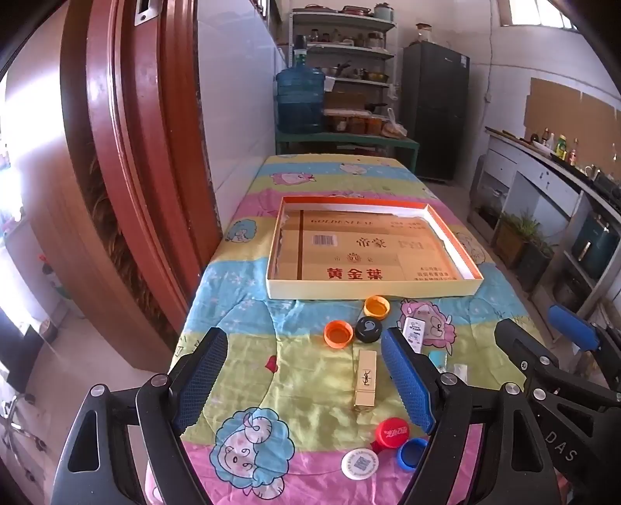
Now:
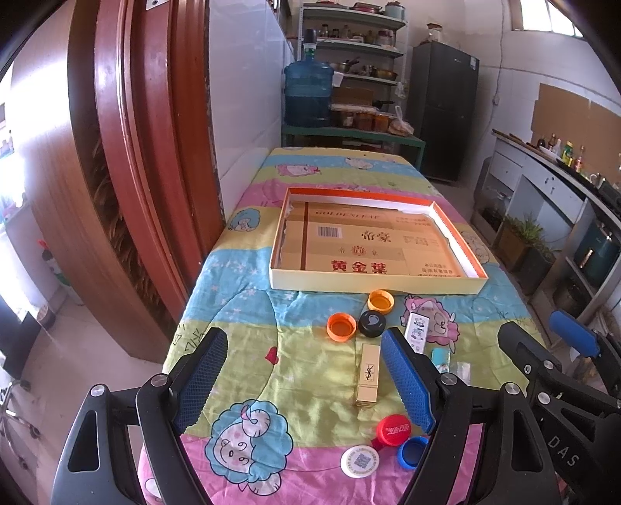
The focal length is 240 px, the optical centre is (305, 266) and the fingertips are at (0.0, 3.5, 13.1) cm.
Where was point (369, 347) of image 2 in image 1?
[366, 353]
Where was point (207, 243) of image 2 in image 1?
[204, 256]
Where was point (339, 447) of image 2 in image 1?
[339, 451]
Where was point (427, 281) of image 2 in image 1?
[422, 285]
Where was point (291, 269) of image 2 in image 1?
[288, 278]
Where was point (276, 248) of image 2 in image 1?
[272, 258]
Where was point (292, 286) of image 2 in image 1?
[289, 295]
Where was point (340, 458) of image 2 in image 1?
[341, 461]
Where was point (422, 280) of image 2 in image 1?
[418, 284]
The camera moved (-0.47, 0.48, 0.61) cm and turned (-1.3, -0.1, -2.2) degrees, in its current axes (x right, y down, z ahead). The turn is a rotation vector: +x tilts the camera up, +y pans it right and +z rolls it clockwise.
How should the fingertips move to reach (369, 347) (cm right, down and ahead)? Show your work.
In image 1: (366, 353)
Lens distortion: small
Corrected for the turn = (366, 353) rotated by (1.3, 0.1, 2.2) degrees = (363, 349)
Disparity in x = 363 − 369 = -6 px, too small to triangulate
Depth ≈ 21.7 cm
Right of the camera ≈ 6.2 cm
Down from the camera ≈ 7.8 cm
From the fingertips = (right, down, depth) − fingertips = (6.2, 7.8, 21.7) − (0.0, 3.5, 13.1) = (6.2, 4.3, 8.6) cm
Is that point where the fingertips would close? no
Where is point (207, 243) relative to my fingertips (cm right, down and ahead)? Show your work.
In image 1: (204, 256)
Lens distortion: small
Corrected for the turn = (204, 256) rotated by (1.3, 0.1, 2.2) degrees = (205, 247)
Disparity in y = 247 − 243 = 4 px, too small to triangulate
Depth ≈ 34.1 cm
Right of the camera ≈ -15.0 cm
Down from the camera ≈ -3.4 cm
From the fingertips = (right, down, depth) − fingertips = (-15.0, -3.4, 34.1) − (0.0, 3.5, 13.1) = (-15.0, -6.9, 21.0) cm
Is that point where the fingertips would close? no
